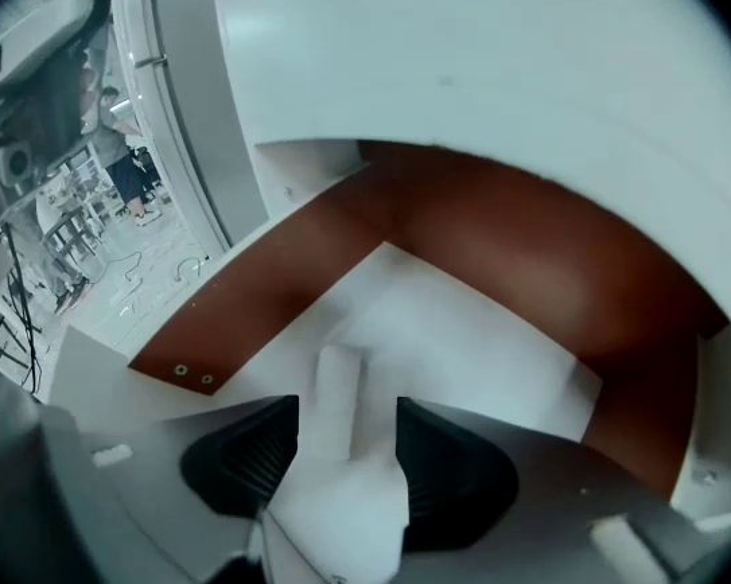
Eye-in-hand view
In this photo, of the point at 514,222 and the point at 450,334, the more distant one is the point at 450,334.
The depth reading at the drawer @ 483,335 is 18.4 cm.
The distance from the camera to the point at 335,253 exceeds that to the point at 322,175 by 4.8 cm.
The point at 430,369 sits 17.2 cm from the camera.
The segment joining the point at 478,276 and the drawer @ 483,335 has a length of 6.0 cm.
